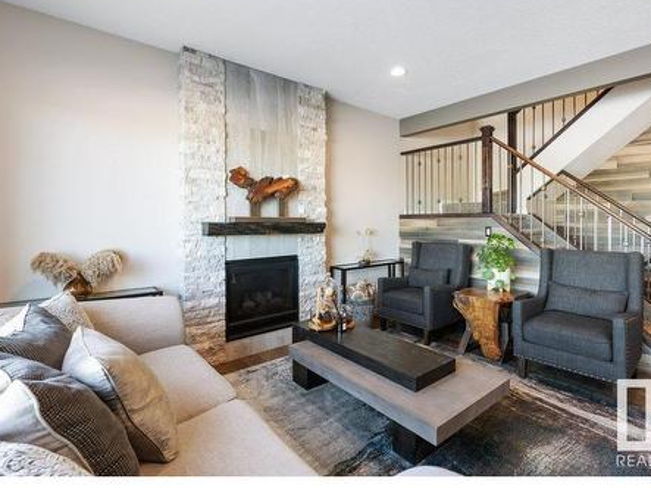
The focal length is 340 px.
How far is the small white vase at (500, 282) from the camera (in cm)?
338.7
